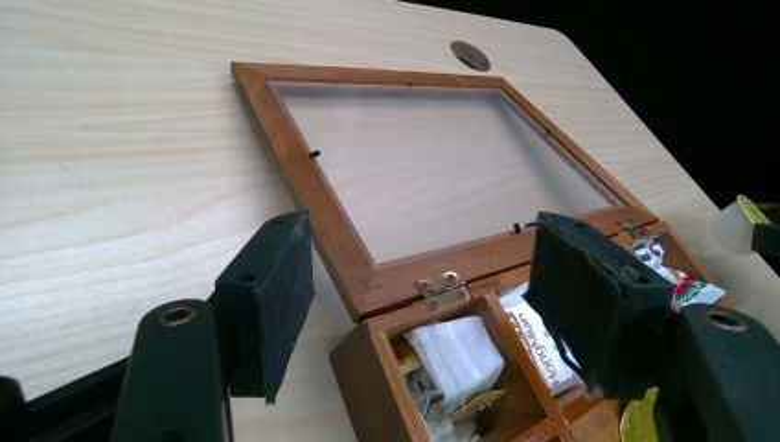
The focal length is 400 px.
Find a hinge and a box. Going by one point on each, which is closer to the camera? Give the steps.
Hinge: at (442, 290), depth ≈ 17.9 cm
Box: at (425, 161), depth ≈ 30.2 cm
Depths: 17.9 < 30.2
Closer: hinge
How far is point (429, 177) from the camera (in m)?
0.294
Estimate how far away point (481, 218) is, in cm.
29.2
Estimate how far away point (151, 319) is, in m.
0.064
